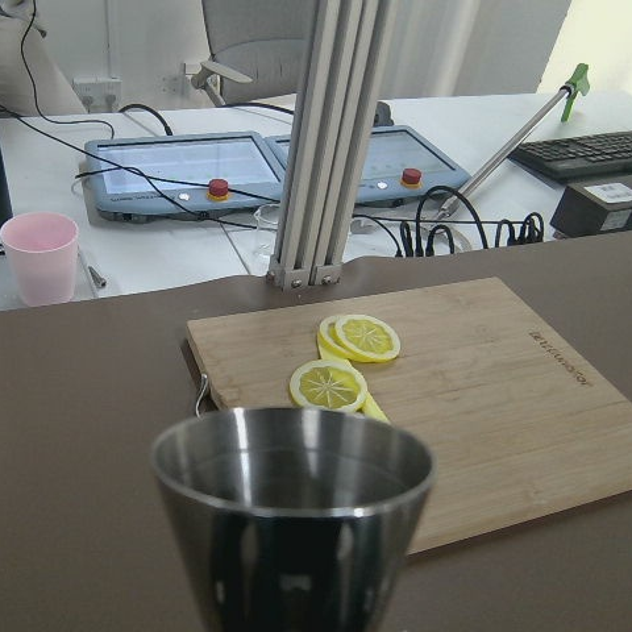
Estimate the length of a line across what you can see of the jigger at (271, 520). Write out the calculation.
Actual size: about 7.7 cm
Edges: (170, 520), (418, 520)
Size in the image = 418 - 170 = 248 px
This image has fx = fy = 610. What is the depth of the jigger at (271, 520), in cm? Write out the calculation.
Depth = focal length * actual size / size in the image = 610 * 7.7 / 248 = 18.9 cm
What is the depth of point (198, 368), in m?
0.509
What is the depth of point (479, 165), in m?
1.114
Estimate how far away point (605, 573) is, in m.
0.395
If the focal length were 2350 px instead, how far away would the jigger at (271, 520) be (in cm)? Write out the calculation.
Depth = focal length * actual size / size in the image = 2350 * 7.7 / 248 = 73.0 cm
